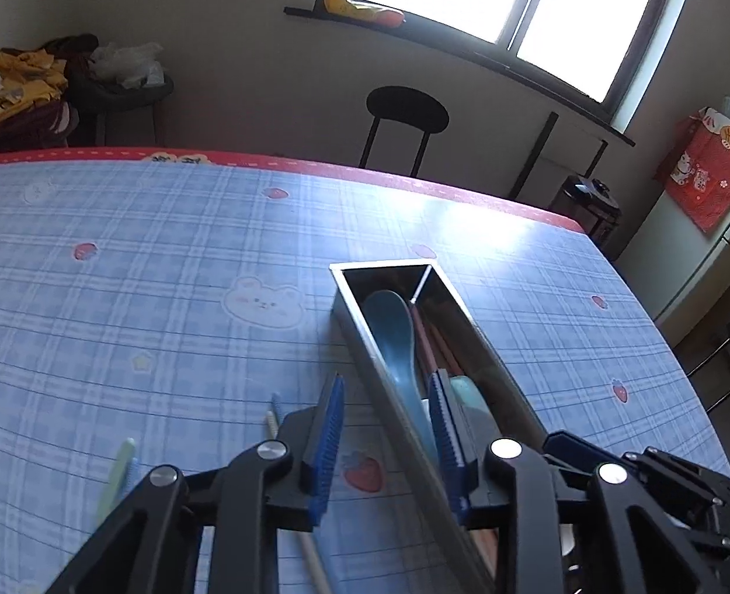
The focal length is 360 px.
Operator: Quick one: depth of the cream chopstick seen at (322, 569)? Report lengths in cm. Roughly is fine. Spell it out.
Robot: Fifteen centimetres
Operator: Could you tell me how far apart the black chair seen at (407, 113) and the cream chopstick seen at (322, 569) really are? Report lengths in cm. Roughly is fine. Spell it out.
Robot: One hundred six centimetres
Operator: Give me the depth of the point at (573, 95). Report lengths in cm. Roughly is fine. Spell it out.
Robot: One hundred nineteen centimetres
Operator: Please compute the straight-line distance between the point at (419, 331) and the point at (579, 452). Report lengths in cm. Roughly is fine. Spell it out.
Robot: Sixteen centimetres
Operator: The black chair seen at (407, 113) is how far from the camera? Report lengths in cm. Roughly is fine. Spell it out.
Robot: Ninety-five centimetres
